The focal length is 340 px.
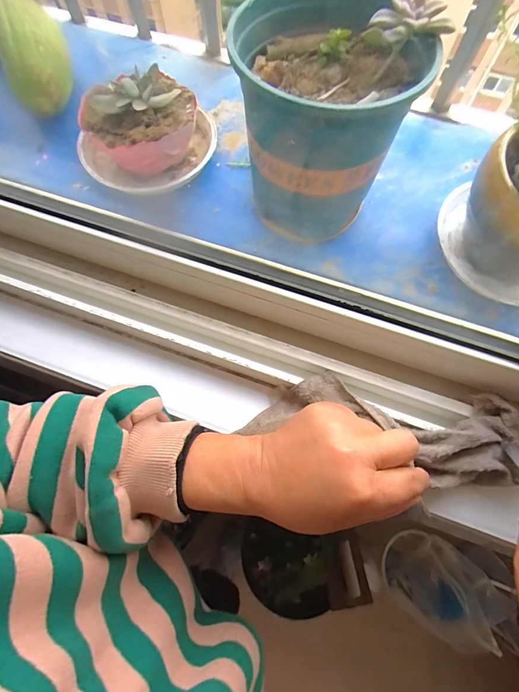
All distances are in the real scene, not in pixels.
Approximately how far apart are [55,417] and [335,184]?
1.014 feet

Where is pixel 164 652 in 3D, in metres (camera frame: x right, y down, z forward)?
(-0.070, 0.228, 0.266)

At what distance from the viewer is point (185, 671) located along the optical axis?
26.6cm

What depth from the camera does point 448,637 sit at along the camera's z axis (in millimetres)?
681

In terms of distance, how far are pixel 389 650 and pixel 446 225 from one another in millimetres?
1313

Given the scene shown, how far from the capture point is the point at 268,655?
113.0 cm

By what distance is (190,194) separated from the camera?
405 mm

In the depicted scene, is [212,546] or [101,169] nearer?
[101,169]

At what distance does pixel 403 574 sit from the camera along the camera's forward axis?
76.2 cm

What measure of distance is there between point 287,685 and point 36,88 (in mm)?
1535

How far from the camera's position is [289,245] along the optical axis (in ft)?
1.288

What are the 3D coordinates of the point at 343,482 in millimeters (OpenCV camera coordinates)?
(52, 84, 214)

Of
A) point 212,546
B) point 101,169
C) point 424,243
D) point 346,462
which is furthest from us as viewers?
point 212,546

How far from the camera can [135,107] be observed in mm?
360

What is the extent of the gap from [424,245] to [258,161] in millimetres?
211

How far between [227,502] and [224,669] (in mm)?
122

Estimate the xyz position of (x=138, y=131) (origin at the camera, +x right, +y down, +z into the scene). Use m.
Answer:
(-0.126, -0.225, 0.360)

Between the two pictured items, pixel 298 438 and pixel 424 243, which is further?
pixel 424 243

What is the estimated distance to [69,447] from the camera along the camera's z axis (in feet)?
0.894

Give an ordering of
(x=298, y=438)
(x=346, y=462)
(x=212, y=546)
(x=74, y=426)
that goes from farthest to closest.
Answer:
(x=212, y=546)
(x=74, y=426)
(x=298, y=438)
(x=346, y=462)

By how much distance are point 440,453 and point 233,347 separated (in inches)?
8.12

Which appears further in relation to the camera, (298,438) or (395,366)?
(395,366)

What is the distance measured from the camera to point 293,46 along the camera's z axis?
0.303 m
